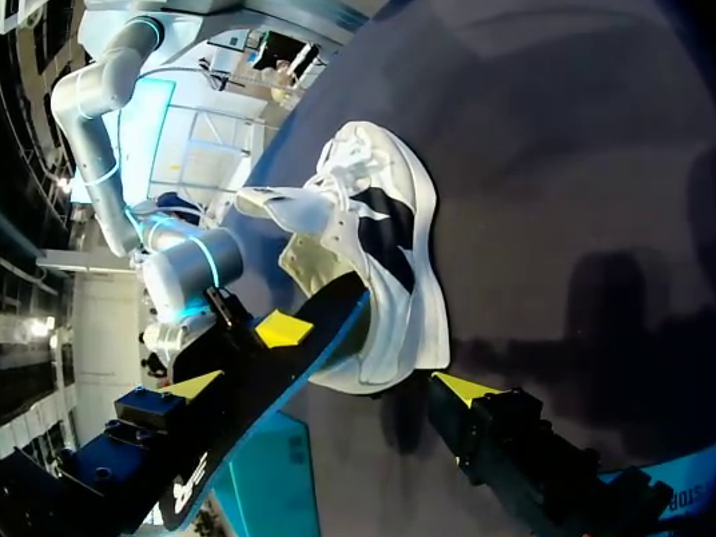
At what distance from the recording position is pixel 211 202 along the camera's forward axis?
401.1 cm

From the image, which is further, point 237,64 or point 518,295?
point 237,64

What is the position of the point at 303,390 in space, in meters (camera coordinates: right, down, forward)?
(-0.087, 0.205, 0.435)

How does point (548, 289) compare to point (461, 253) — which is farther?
point (461, 253)

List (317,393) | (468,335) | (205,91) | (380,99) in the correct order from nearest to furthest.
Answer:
(468,335)
(380,99)
(317,393)
(205,91)

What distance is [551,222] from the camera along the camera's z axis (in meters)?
0.175

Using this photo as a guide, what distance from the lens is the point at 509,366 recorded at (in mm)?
192

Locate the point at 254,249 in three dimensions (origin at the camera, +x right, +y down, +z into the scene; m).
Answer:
(-0.258, -0.049, 0.673)

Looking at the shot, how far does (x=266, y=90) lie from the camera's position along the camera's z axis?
8.690 ft

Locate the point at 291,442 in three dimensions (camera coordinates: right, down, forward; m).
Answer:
(-0.102, 0.287, 0.391)

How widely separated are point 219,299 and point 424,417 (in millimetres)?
231

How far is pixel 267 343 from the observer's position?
0.670ft

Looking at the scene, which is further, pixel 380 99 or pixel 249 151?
pixel 249 151

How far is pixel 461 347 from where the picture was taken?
0.230m

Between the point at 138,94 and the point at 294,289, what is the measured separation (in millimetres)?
2257

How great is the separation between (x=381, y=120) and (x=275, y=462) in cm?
53.0

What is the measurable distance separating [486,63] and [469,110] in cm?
6.1

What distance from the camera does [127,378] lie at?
5390 millimetres

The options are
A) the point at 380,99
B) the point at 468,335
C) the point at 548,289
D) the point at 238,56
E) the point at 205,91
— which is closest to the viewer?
the point at 548,289

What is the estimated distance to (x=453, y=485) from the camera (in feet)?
0.667

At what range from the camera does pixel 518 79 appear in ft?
0.603

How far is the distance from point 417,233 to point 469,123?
122 millimetres

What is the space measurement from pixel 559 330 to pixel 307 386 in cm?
37.5
